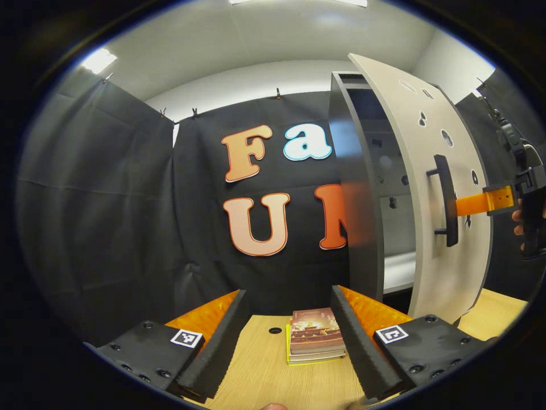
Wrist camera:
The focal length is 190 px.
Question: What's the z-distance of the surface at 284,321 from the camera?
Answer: The depth of the surface at 284,321 is 0.676 metres.

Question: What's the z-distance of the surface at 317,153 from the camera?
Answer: The depth of the surface at 317,153 is 0.773 metres.

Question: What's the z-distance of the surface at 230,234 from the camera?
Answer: The depth of the surface at 230,234 is 0.837 metres.

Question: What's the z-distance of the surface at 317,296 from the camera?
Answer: The depth of the surface at 317,296 is 0.715 metres.

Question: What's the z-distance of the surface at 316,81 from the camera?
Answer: The depth of the surface at 316,81 is 1.300 metres.

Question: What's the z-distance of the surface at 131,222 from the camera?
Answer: The depth of the surface at 131,222 is 0.584 metres.

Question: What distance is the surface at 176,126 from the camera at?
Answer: The surface at 176,126 appears at a camera distance of 1.000 metres.

